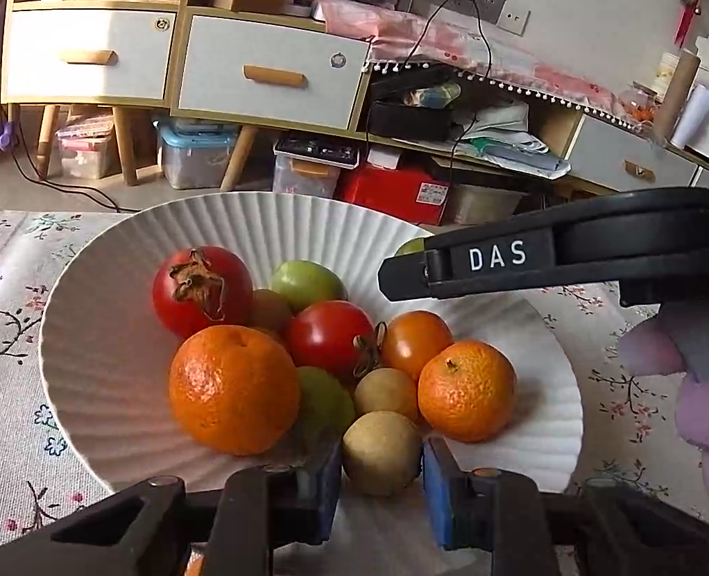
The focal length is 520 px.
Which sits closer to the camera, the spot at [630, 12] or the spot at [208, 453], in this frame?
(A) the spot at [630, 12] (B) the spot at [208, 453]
B
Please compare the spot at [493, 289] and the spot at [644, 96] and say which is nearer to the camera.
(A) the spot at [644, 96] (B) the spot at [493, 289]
B
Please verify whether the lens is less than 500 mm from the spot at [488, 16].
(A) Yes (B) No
B
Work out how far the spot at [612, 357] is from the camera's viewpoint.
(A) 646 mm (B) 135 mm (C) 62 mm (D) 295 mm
D
